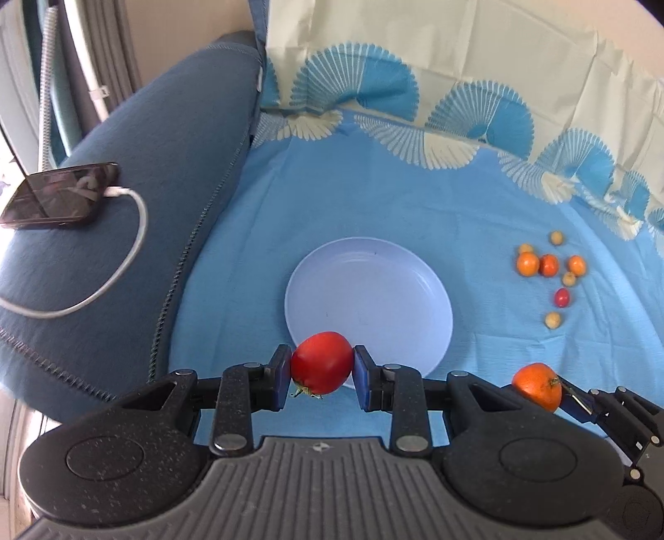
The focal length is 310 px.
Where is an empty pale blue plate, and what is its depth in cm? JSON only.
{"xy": [374, 287], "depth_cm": 36.4}
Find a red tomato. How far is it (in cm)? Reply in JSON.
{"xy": [322, 362], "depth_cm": 12.6}
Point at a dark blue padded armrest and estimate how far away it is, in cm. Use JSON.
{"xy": [183, 159], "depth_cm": 31.1}
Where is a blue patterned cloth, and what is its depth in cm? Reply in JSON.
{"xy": [374, 200], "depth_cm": 45.3}
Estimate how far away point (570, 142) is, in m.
0.50
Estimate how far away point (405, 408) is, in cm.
7.5
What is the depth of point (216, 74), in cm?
39.7
